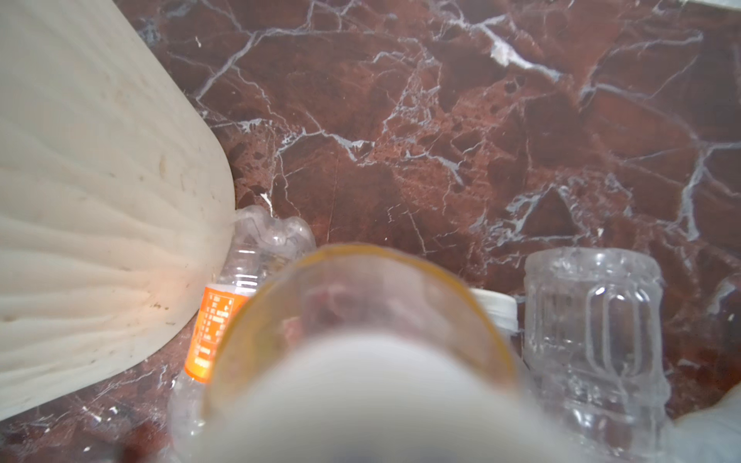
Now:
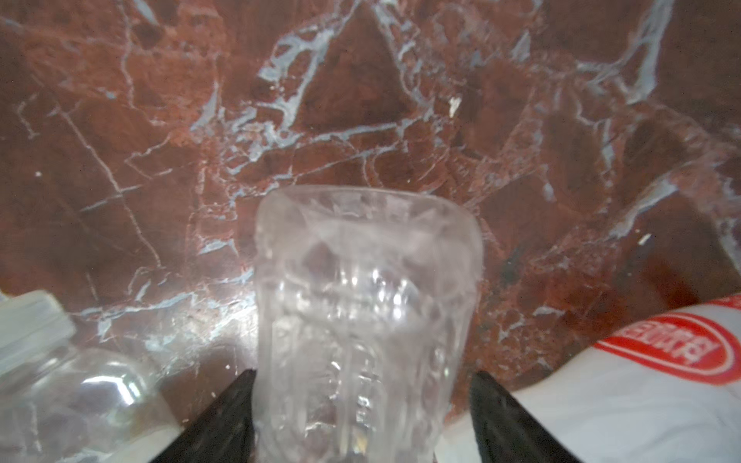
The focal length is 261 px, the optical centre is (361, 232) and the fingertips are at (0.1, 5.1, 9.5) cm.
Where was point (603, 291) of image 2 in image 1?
[720, 352]
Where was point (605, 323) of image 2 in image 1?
[733, 379]
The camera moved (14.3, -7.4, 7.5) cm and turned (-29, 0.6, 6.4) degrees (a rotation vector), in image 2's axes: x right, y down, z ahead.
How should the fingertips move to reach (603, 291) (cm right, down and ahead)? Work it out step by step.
Match in image 1: (720, 352)
Lens distortion: small
Without the rotation = (720, 352) rotated by (29, -0.6, -6.4) degrees = (696, 175)
Disparity in y = 175 - 291 = -116 px
Pixels from centre = 175 - 232 = -57 px
Depth = (focal length · move down - pixels from centre · move ahead) / disparity = (261 · (-7.4) - (-57) · 7.5) / (-116) = (-1931.4 - (-427.5)) / (-116) = -1503.9 / (-116) = 13.0 cm
Right of the camera ≈ 12.1 cm
Down from the camera ≈ 2.7 cm
From the fingertips = (right, down, depth) - fingertips = (12.1, 2.7, 13.0) - (0.1, 5.1, 9.5) = (12.0, -2.4, 3.5) cm
Between the fingers? no
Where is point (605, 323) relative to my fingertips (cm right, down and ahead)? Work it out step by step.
Match in image 1: (733, 379)
Lens distortion: small
Without the rotation = (733, 379) rotated by (29, -0.6, -6.4) degrees = (695, 197)
Disparity in y = 197 - 323 = -126 px
Pixels from centre = 197 - 232 = -35 px
Depth = (focal length · move down - pixels from centre · move ahead) / disparity = (261 · (-7.4) - (-35) · 7.5) / (-126) = (-1931.4 - (-262.5)) / (-126) = -1668.9 / (-126) = 13.2 cm
Right of the camera ≈ 12.4 cm
Down from the camera ≈ 4.3 cm
From the fingertips = (right, down, depth) - fingertips = (12.4, 4.3, 13.2) - (0.1, 5.1, 9.5) = (12.3, -0.8, 3.7) cm
Between the fingers? no
